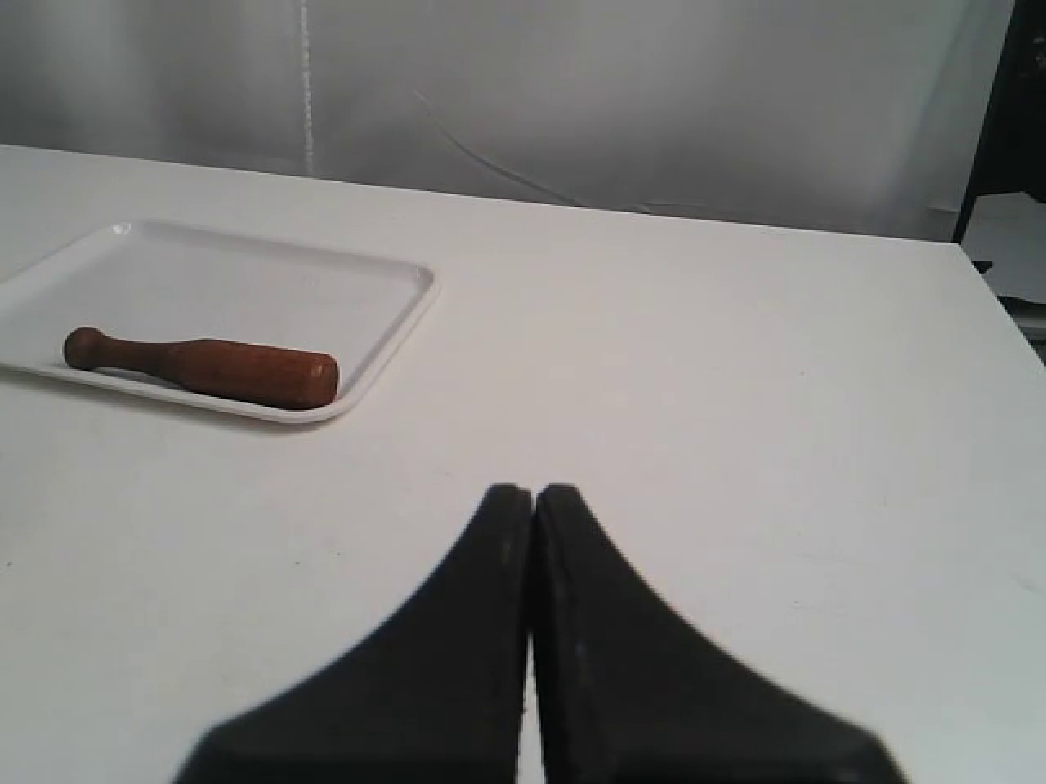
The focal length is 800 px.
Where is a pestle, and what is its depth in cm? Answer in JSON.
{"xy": [203, 365], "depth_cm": 43.7}
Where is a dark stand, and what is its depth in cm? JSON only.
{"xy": [1007, 147], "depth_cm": 77.1}
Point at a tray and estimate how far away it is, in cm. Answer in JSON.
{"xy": [213, 271], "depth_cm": 57.3}
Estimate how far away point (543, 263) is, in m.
0.619
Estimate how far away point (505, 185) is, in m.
0.811
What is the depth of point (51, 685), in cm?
29.5
